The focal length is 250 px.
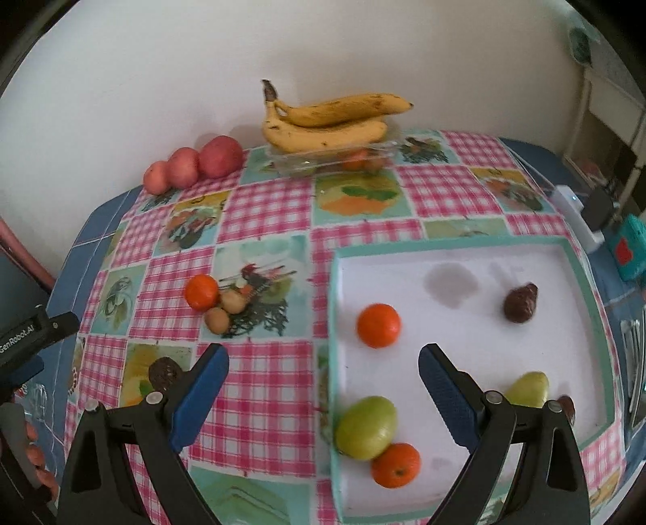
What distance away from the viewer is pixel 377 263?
23.5cm

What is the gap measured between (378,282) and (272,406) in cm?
14.8

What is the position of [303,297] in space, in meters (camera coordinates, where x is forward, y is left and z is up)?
(0.238, 0.017, -0.019)

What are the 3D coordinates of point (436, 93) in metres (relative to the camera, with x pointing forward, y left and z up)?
(0.320, -0.208, 0.333)

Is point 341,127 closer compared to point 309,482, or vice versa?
point 309,482

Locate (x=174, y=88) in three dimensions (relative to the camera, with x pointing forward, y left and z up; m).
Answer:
(0.304, 0.279, 0.359)

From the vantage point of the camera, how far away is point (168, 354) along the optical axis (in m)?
0.224

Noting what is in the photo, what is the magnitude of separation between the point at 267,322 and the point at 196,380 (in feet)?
0.497

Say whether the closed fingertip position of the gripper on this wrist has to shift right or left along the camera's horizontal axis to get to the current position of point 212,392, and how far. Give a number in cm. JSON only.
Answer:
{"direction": "left", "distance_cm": 4.7}

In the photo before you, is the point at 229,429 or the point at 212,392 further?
the point at 229,429

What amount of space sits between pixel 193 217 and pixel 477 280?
0.379 meters

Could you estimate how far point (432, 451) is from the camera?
5.66 inches

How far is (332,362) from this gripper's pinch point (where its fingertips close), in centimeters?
5.1

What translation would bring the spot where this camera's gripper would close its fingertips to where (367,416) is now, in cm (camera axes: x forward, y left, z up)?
(1.3, -2.8, -5.4)

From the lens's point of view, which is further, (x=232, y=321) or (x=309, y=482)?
(x=232, y=321)

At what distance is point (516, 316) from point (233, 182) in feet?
1.388

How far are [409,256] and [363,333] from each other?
93 mm

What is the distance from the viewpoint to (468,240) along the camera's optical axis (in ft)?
0.685

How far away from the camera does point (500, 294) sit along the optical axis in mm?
200

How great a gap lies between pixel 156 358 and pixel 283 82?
1.489 ft

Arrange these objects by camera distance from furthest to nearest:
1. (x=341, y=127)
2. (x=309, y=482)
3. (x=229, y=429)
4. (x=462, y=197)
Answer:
1. (x=341, y=127)
2. (x=462, y=197)
3. (x=229, y=429)
4. (x=309, y=482)

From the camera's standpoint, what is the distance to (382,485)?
0.125m

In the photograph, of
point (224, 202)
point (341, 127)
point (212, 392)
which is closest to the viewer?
point (212, 392)

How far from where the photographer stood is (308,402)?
0.186 m

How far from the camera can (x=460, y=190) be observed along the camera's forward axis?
276 mm

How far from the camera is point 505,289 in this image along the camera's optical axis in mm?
201

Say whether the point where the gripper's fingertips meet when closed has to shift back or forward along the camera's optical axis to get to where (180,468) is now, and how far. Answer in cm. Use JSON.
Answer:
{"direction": "back", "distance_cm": 8.9}
